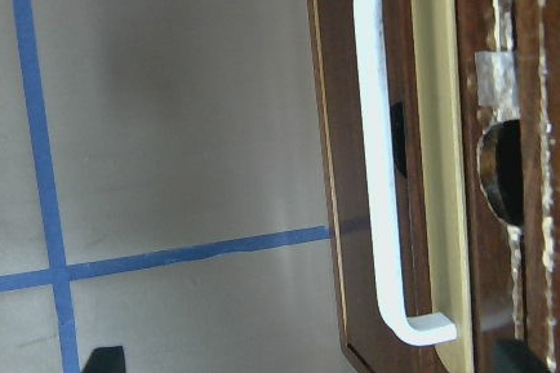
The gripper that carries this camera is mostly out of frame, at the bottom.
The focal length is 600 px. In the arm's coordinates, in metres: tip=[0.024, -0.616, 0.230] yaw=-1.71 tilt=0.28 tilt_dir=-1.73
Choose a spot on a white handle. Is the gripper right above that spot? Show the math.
White handle: pixel (427, 329)
Where the gripper would land: (178, 190)
Gap right in the picture ≈ 0.084 m
Gap up in the picture ≈ -0.037 m
Picture right, in the arm's axes = (cos(yaw), sin(yaw)) = (cos(-1.71), sin(-1.71)) = (-0.139, -0.990)
Picture up, in the arm's axes = (-sin(yaw), cos(yaw)) = (0.990, -0.139)
Move = gap right * picture right + gap up * picture up = 0.084 * (-0.139, -0.990) + (-0.037) * (0.990, -0.139) = (-0.048, -0.078) m
Goal = tip + move = (0.024, -0.616) + (-0.048, -0.078) = (-0.024, -0.694) m
Length of the move = sqrt((-0.048)^2 + (-0.078)^2) = 0.092 m
Lined up (within 0.02 m)? 0.092 >= 0.02, so no
